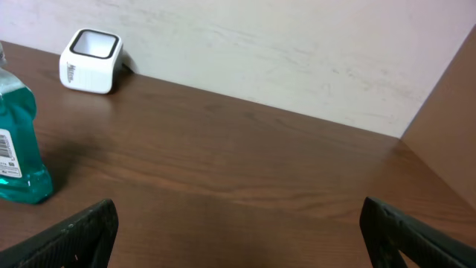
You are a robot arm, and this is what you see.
The bottle is positioned to the gripper's left.
